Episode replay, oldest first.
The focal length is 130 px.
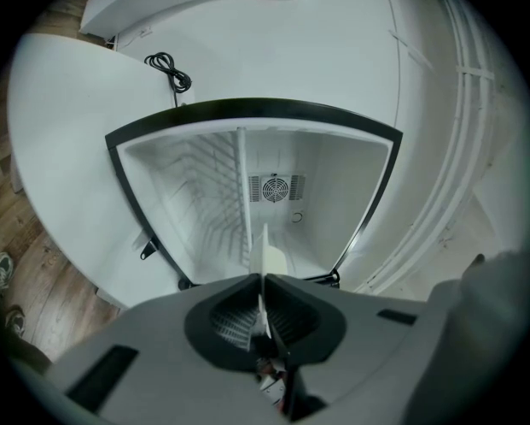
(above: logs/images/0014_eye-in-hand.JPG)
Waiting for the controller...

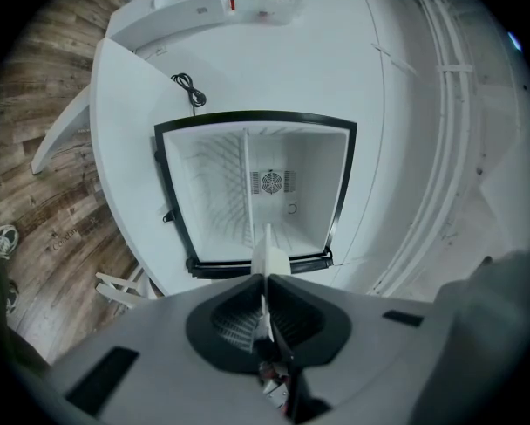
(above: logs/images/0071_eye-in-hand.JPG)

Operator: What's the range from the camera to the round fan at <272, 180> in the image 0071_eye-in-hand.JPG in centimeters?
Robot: around 49.5 cm
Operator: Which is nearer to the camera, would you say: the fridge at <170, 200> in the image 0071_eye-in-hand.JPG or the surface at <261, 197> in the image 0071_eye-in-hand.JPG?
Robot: the fridge at <170, 200> in the image 0071_eye-in-hand.JPG
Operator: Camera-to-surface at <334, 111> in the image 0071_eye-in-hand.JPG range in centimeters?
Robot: around 66.9 cm
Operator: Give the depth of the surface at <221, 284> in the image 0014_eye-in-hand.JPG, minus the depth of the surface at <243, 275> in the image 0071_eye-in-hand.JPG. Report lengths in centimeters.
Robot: -30.7 cm
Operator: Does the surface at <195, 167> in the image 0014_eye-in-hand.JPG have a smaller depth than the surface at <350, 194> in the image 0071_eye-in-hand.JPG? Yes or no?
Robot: yes
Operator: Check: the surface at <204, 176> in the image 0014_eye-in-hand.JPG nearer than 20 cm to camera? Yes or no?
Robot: no
